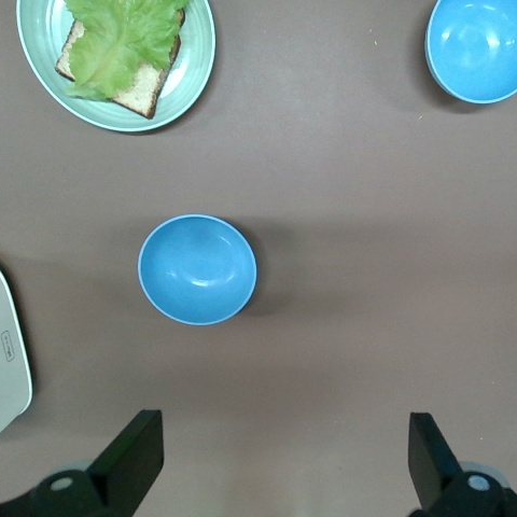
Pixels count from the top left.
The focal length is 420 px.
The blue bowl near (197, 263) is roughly 13.4 centimetres across.
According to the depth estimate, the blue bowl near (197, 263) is 52.7 centimetres from the camera.
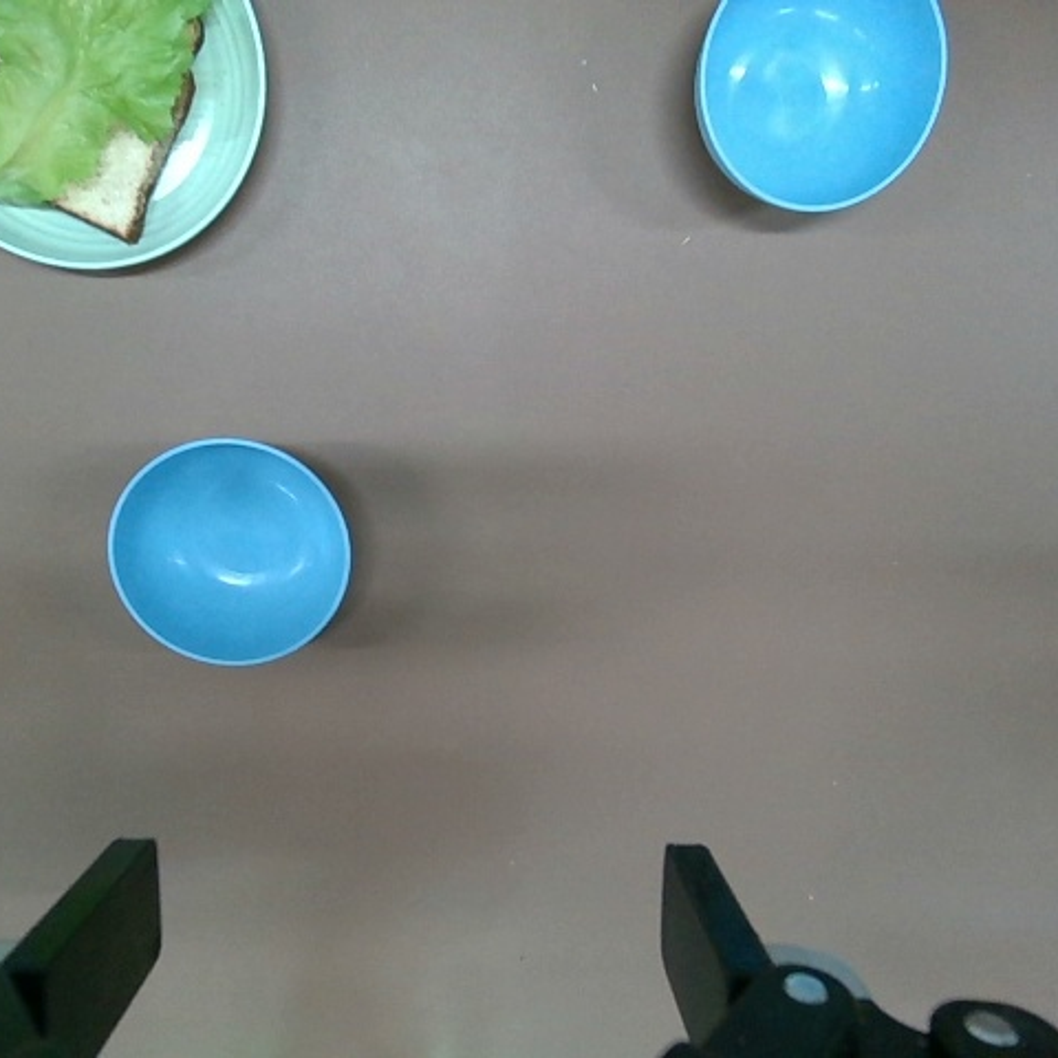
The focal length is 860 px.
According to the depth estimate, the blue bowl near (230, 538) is 52.7 centimetres from the camera.
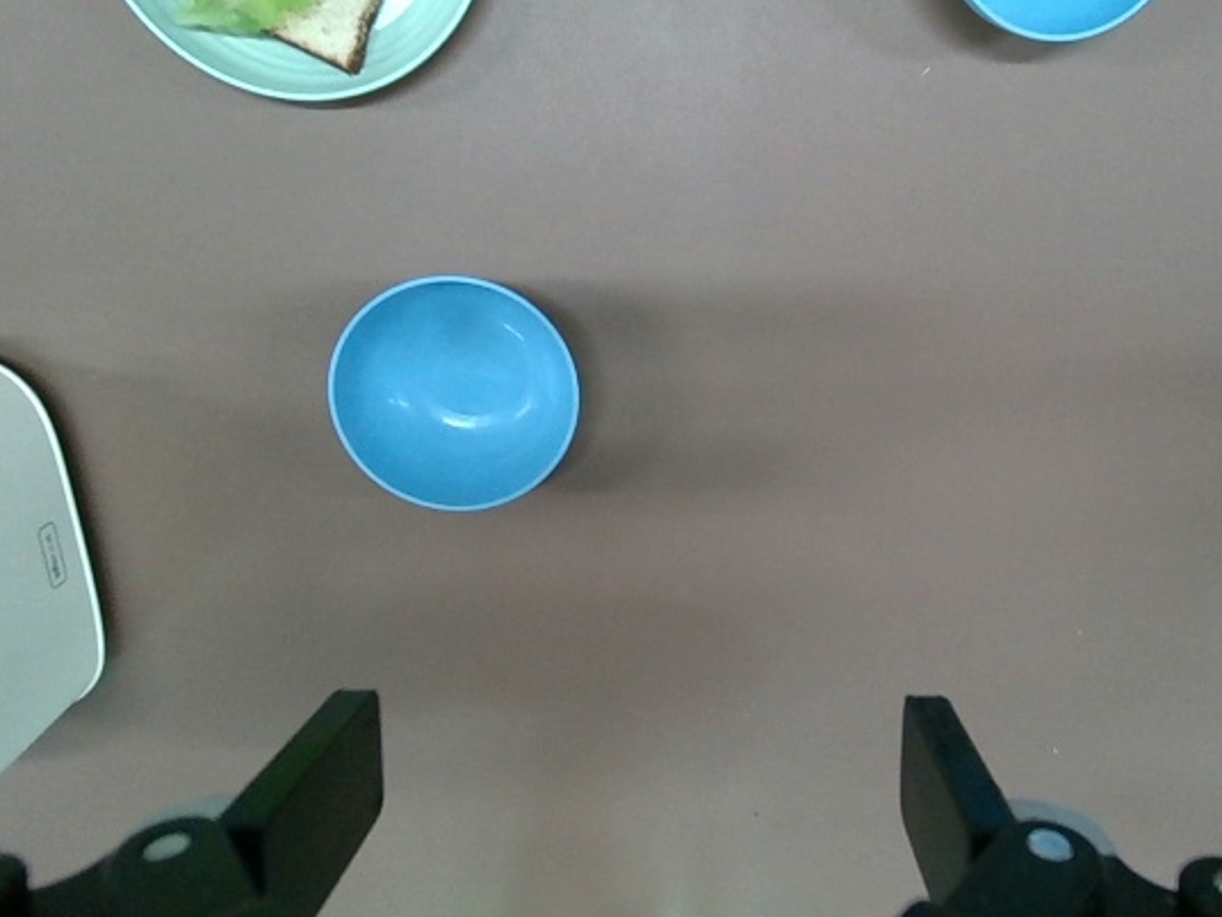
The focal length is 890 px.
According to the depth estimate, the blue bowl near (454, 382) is 52.7 centimetres from the camera.
